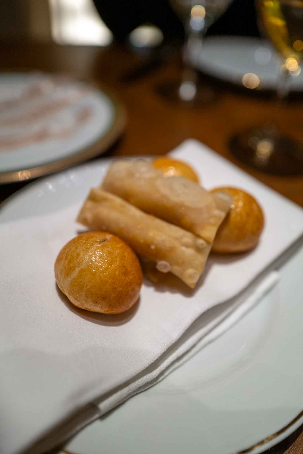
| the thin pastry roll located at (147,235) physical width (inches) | 0.9 |
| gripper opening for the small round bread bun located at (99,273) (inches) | 1.8 |
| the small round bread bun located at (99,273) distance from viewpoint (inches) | 8.9 |
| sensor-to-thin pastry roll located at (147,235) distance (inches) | 9.9 |
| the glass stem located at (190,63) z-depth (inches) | 22.8 |
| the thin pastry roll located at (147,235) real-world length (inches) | 3.0 |
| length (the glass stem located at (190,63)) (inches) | 3.7 |
